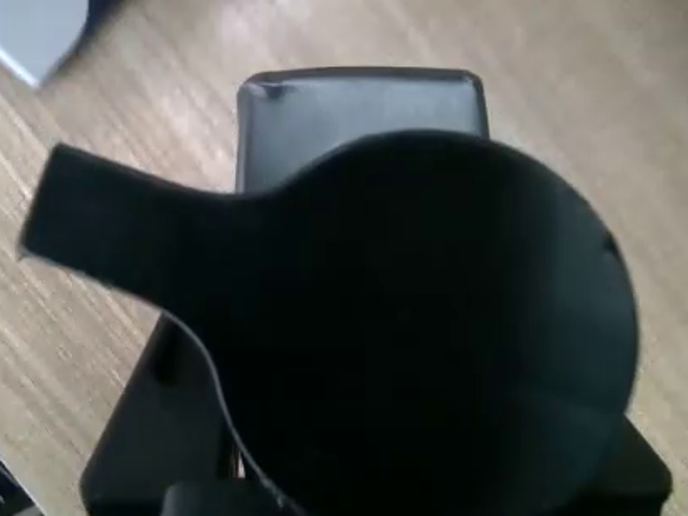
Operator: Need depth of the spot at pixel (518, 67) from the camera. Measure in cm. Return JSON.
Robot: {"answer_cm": 17.9}
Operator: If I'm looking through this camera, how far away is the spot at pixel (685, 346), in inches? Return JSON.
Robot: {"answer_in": 7.3}
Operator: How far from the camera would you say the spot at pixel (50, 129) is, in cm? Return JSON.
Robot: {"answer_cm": 16.8}
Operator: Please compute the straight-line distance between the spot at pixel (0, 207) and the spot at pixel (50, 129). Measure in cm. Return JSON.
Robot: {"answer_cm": 3.1}
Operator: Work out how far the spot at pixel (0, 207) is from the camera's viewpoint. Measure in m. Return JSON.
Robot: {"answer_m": 0.168}
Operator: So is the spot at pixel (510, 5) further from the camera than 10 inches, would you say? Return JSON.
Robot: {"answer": false}
